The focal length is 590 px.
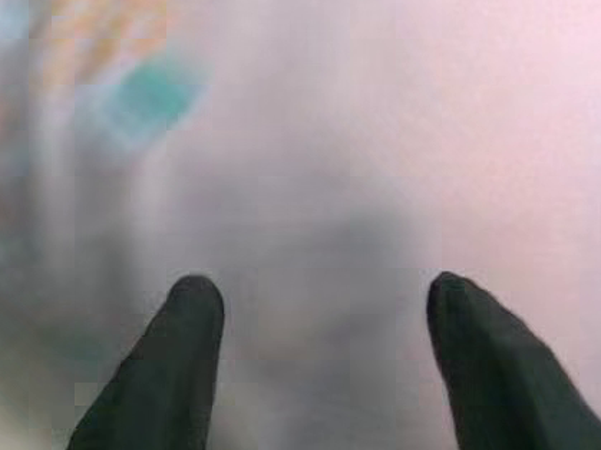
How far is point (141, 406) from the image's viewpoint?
0.069 m

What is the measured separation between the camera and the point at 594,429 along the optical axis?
0.071m

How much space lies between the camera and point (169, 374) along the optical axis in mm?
74

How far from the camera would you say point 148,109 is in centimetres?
20.6

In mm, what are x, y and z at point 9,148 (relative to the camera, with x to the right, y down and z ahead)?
(-118, -31, 232)

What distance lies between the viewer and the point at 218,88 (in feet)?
0.649

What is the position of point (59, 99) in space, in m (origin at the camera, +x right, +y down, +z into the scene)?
(-0.090, -0.047, 0.216)

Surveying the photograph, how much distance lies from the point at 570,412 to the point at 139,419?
52 mm

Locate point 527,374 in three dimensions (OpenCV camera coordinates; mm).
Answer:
(29, 19, 77)

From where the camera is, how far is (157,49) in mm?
205

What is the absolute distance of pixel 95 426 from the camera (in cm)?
6.8

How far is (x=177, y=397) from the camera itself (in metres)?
0.073

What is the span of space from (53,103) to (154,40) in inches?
1.85

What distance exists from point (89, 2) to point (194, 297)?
16.3 centimetres

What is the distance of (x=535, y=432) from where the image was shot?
7.1 centimetres
